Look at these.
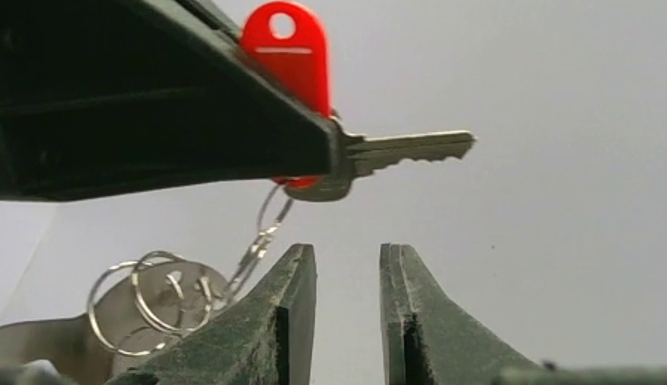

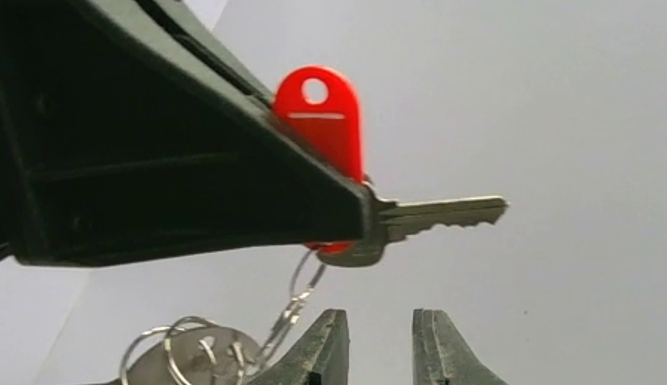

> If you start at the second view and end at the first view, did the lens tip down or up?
down
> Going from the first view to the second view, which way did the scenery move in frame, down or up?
down
